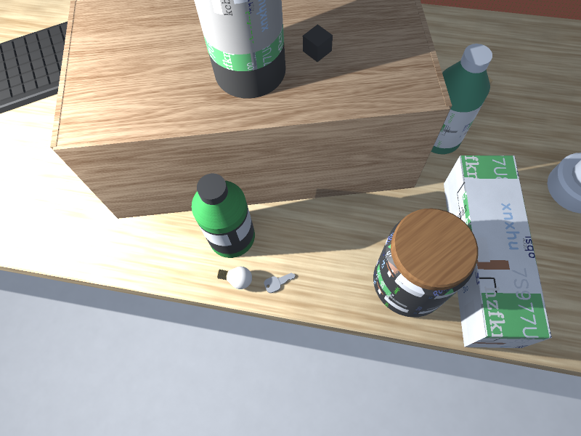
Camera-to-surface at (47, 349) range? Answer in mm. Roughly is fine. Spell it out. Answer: One thousand four hundred fifty-one millimetres
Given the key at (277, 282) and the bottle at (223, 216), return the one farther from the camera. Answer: The key
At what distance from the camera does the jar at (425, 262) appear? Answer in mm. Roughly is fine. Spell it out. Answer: Four hundred thirty-four millimetres
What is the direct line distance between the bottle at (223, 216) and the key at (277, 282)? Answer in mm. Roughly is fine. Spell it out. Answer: One hundred twenty-three millimetres
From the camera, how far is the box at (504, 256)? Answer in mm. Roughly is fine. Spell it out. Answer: Four hundred eighty-eight millimetres
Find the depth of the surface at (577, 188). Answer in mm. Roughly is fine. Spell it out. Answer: Five hundred fifty-nine millimetres
